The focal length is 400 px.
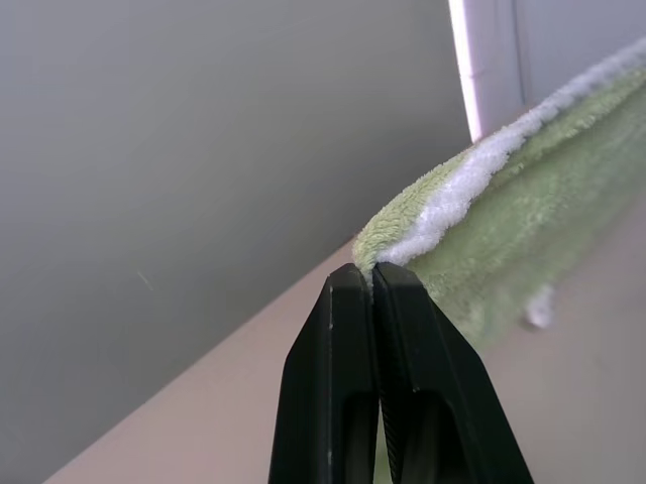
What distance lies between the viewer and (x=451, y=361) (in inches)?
2.54

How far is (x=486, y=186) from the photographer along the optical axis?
109 mm

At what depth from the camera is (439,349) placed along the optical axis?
6.6 cm

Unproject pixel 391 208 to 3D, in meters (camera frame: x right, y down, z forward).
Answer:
(0.017, -0.009, 0.102)

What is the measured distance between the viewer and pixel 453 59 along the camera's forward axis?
0.808 meters

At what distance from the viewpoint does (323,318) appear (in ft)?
0.243

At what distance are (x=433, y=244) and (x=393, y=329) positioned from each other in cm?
4.0

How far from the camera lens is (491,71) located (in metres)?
0.815

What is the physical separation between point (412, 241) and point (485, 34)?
2.820ft

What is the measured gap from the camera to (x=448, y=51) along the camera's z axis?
2.620 ft

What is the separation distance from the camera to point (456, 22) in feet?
2.522

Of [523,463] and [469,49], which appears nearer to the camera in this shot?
[523,463]

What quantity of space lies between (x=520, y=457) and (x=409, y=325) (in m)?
0.025

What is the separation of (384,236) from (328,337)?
0.035 metres

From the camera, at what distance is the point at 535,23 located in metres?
0.769

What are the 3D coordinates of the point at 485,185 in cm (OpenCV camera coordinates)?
(4.4, -1.6, 10.8)

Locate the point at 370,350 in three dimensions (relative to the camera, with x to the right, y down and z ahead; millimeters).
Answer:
(8, 18, 67)

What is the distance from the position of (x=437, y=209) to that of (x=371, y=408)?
0.058m
